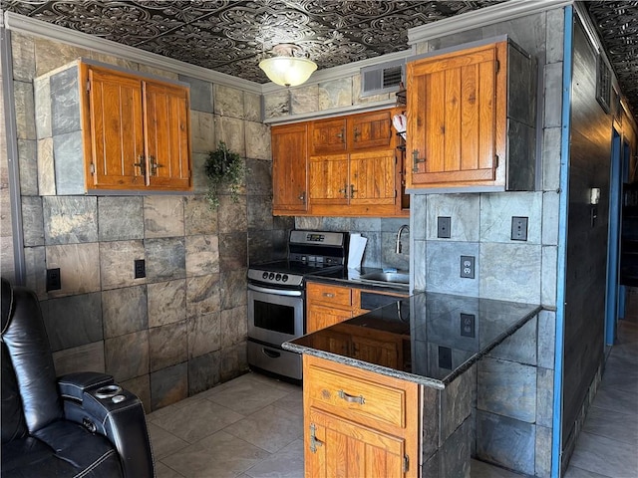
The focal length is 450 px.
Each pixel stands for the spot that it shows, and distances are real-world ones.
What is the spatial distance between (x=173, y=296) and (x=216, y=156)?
115 centimetres

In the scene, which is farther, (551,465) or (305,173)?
(305,173)

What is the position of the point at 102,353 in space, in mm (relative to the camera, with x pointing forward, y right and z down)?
(2986, -1450, 763)

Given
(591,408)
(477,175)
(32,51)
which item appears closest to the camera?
(477,175)

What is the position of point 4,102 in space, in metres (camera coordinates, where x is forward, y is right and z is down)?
(2.52, -1.78, -0.77)

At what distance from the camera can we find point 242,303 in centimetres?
403

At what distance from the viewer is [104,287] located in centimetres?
298

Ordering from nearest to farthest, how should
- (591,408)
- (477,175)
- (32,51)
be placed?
1. (477,175)
2. (32,51)
3. (591,408)

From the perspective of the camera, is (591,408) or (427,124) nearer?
(427,124)

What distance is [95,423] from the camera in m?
2.05

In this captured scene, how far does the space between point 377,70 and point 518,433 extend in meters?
2.60

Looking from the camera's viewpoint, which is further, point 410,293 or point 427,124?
point 410,293

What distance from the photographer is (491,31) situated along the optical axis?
247 cm

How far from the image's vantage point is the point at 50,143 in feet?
8.57

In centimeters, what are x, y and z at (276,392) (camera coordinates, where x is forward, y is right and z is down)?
(365, -35, 126)

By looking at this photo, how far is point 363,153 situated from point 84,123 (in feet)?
6.61

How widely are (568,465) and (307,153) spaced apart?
9.60 feet

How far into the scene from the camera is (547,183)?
2.36m

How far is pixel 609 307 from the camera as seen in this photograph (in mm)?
4449

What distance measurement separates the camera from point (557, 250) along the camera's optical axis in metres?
2.35

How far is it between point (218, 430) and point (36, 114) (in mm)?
2320

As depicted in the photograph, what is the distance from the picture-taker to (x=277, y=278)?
378 cm

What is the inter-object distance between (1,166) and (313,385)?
84.4 inches
